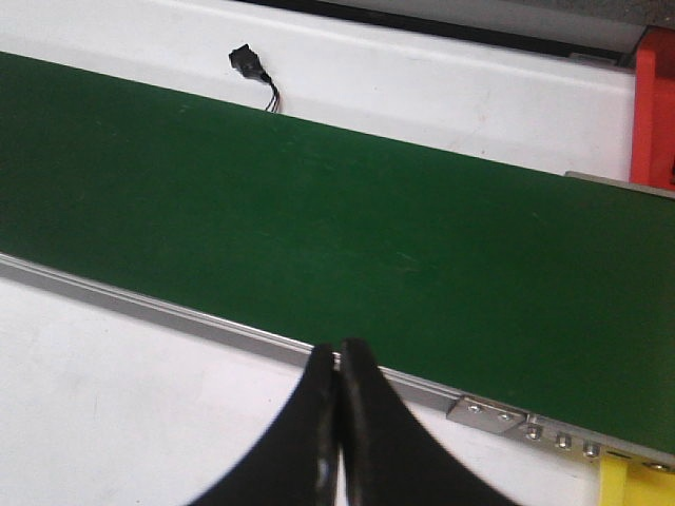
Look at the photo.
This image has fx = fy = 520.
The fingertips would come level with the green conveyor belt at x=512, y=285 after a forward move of sixteen centimetres.
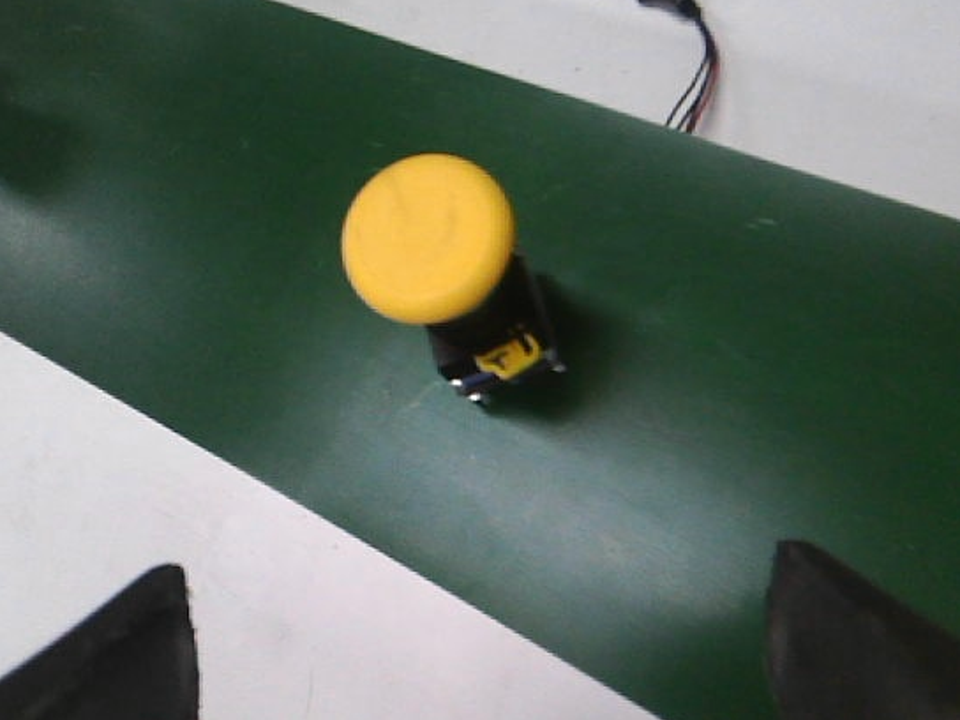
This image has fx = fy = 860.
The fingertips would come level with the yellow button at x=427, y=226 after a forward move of seven centimetres.
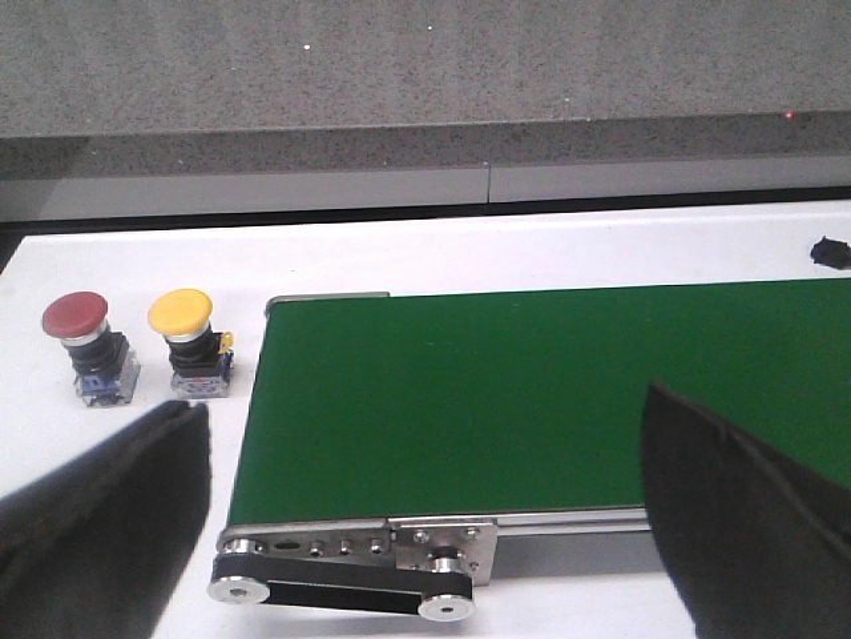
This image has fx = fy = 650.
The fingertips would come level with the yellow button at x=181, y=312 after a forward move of twenty-eight centimetres.
